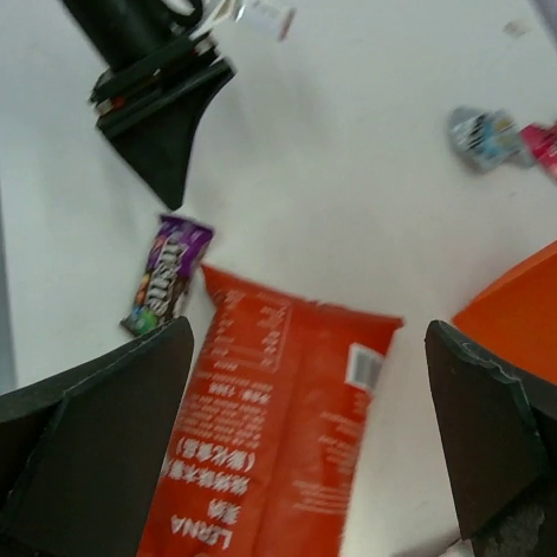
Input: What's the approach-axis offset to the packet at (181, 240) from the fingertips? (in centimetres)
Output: About 21.5 cm along the axis.
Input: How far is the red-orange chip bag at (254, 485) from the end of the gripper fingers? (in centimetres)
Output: Approximately 20.2 cm.
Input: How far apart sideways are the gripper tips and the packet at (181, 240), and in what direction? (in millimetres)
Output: It's 130 mm to the left.
